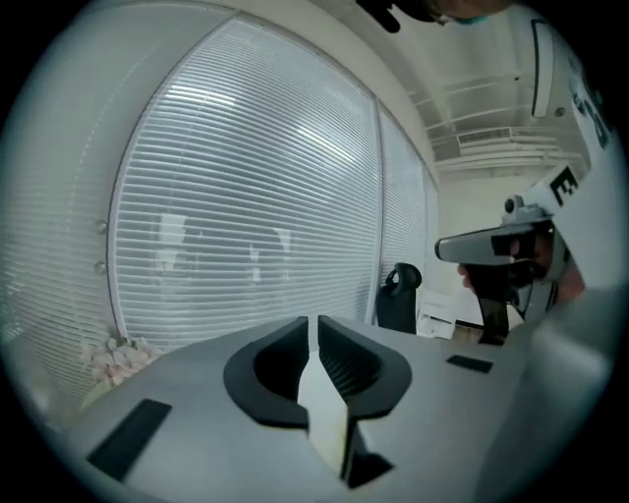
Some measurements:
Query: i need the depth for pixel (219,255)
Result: It's roughly 35.7 centimetres from the lens.
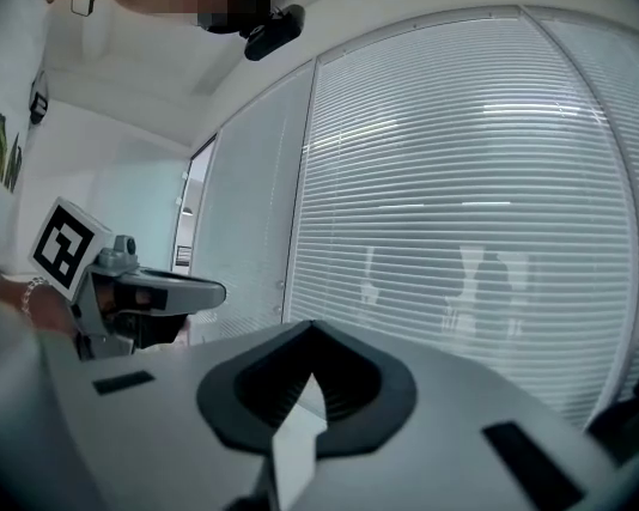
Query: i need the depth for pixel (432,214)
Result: It's roughly 40.5 centimetres from the lens.
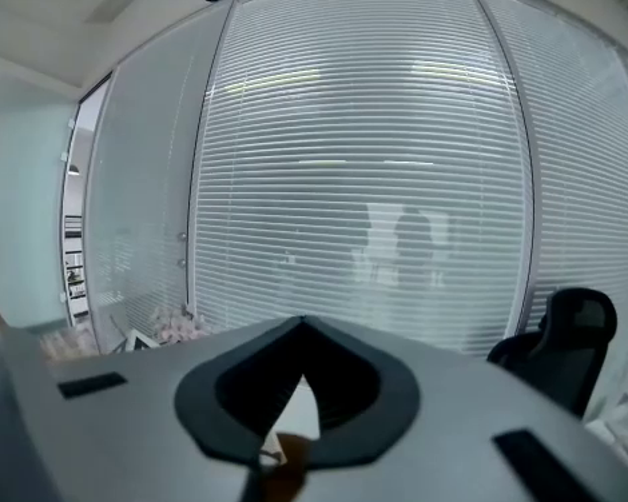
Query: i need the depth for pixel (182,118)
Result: It's roughly 62.2 centimetres from the lens.
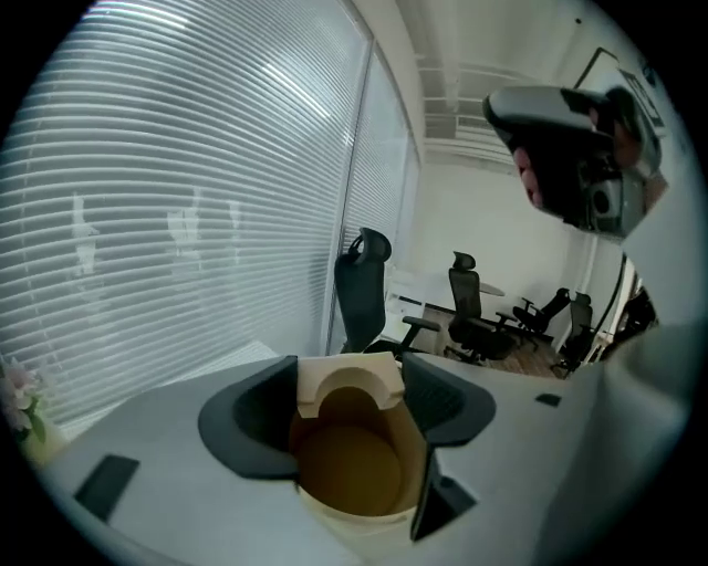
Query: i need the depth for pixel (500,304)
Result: It's roughly 255.2 centimetres from the lens.
